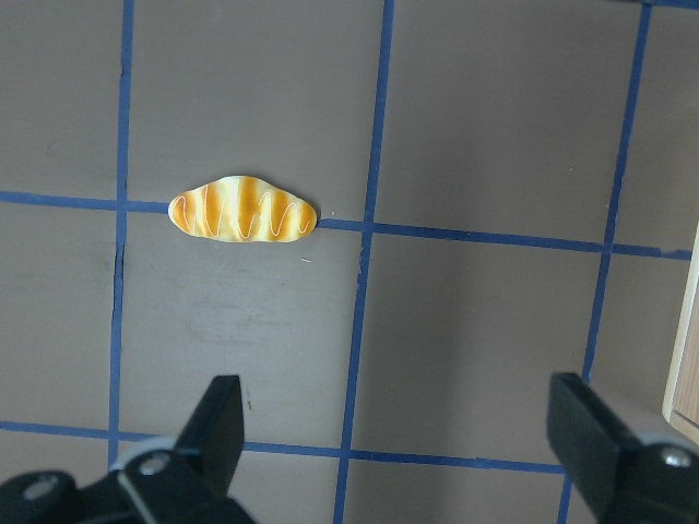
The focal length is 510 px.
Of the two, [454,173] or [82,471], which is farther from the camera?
[82,471]

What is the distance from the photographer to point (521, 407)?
0.529m

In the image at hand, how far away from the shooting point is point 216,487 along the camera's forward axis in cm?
11.3

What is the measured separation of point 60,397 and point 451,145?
1.528 ft

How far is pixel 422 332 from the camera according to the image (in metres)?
0.516

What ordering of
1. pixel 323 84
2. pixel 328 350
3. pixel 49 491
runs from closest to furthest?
pixel 49 491 → pixel 323 84 → pixel 328 350

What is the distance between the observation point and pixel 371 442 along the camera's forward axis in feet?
1.743

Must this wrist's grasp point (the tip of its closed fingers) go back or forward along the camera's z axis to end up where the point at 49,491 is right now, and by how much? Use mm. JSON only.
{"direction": "back", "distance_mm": 69}

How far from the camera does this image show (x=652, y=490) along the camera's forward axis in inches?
3.48

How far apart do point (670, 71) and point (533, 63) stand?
5.19 inches

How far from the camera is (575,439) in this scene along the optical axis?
0.417ft

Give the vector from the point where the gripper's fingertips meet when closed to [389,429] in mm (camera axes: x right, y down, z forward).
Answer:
(21, 137, 370)

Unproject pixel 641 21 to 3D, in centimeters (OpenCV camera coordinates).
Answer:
(26.6, -22.5, 47.7)

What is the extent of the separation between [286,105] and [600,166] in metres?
0.307

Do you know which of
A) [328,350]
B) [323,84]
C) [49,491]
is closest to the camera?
[49,491]

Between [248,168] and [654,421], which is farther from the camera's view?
[654,421]

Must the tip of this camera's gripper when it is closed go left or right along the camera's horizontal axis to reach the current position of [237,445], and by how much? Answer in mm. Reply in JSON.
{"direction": "left", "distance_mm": 44}

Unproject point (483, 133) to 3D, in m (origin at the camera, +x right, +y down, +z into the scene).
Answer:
(0.119, -0.121, 0.489)

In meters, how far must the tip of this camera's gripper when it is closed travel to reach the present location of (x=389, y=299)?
0.352

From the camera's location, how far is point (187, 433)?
111 millimetres

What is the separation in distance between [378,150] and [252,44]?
0.151m

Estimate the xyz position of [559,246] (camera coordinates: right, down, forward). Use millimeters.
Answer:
(199, -14, 506)

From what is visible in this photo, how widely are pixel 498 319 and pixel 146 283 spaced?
0.351m

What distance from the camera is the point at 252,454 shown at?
0.531 m

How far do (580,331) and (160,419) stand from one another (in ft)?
1.438

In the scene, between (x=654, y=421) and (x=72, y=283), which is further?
(x=654, y=421)

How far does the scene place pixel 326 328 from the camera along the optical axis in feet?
1.683
